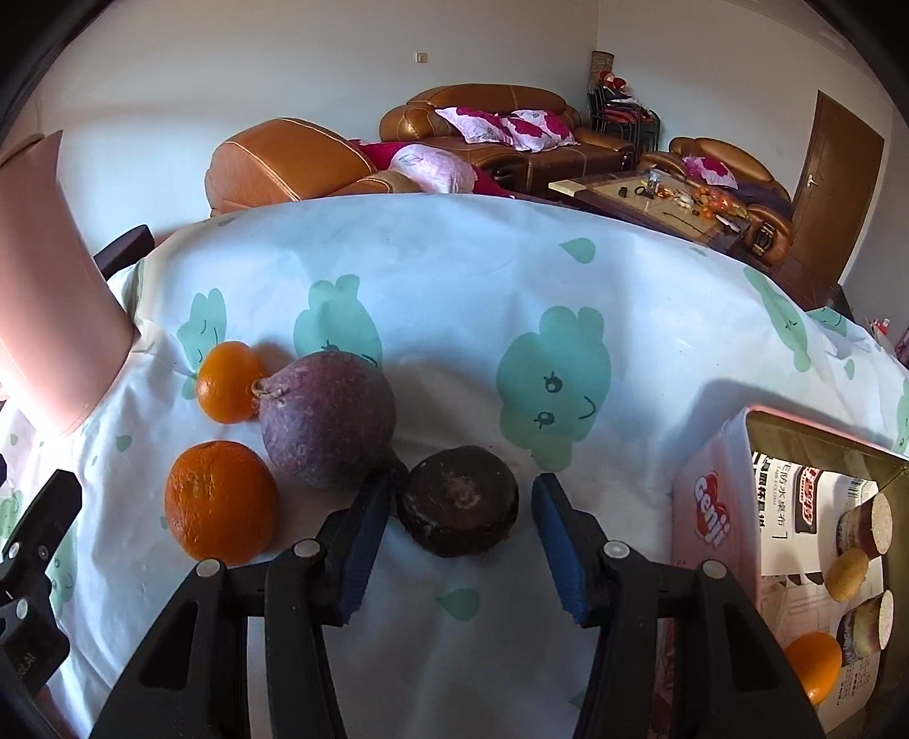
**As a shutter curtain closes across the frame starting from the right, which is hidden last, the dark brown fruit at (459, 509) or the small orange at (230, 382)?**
the small orange

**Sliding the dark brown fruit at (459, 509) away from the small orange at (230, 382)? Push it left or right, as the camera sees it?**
right

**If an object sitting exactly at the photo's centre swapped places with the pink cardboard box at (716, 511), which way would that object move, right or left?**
right

